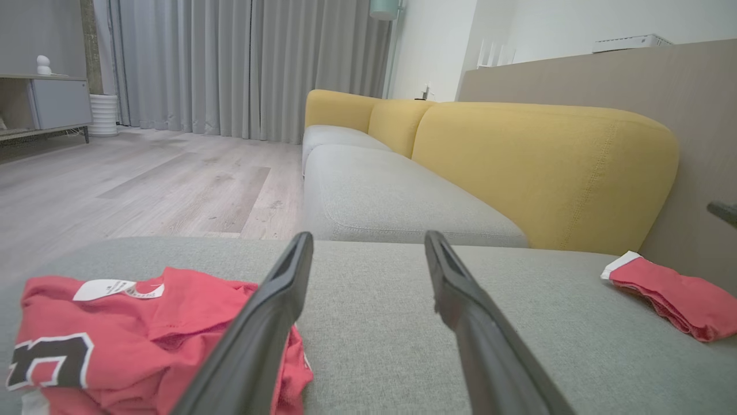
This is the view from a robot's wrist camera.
> If I'm looking through this camera, how far away is the jersey seen at x=143, y=328 in centimeters? Roughly is fine.
18 centimeters
> If I'm looking through this camera, how far away is the surface at x=70, y=127 in centimeters? Roughly is fine.
188 centimeters
> If I'm looking through this camera, how far away is the surface at x=562, y=168 in centimeters? Roughly is fine.
71 centimeters
> If I'm looking through this camera, how far away is the surface at x=94, y=219 in centimeters? Roughly is fine.
109 centimeters
> If I'm looking through this camera, how far away is the surface at x=64, y=266 in centimeters? Roughly is fine.
30 centimeters
> If I'm looking through this camera, how far away is the surface at x=285, y=162 in centimeters? Roughly is fine.
246 centimeters
> Ranking the surface at x=425, y=204 and the surface at x=353, y=271 by distance from the camera, which comes out farther?
The surface at x=425, y=204
> Compute the norm of the vector from the surface at x=94, y=219 to the jersey seen at x=143, y=328. Answer in centimeters. Roughly is fine.
132 centimeters
